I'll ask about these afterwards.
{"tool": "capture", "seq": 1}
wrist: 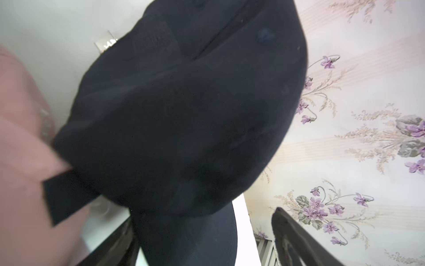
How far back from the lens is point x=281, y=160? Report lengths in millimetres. 329 mm
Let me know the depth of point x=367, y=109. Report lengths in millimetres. 241 mm
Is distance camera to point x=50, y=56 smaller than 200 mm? yes
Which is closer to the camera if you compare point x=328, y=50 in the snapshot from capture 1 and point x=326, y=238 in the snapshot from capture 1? point x=328, y=50 in the snapshot from capture 1
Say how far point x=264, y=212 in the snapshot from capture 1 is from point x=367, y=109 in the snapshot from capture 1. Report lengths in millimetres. 280 mm
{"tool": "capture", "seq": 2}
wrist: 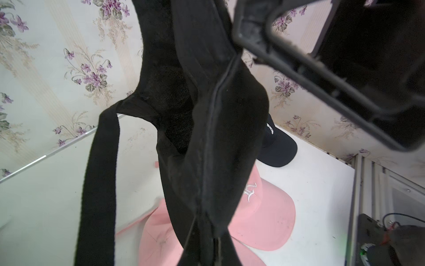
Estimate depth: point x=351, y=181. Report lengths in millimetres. 451 mm
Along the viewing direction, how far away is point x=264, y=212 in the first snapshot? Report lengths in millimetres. 369 mm
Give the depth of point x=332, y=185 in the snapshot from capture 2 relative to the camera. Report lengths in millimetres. 435 mm
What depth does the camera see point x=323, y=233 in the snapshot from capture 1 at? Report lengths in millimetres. 306 mm
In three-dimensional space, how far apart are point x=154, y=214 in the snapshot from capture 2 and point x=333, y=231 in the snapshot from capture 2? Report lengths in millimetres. 423 mm
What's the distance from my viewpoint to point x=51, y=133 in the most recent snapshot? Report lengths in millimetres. 426 mm
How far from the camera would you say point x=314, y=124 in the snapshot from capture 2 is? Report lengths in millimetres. 567 mm
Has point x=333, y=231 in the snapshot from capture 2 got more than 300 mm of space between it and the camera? yes
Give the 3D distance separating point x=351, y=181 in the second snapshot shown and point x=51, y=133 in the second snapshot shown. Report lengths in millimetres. 893 mm
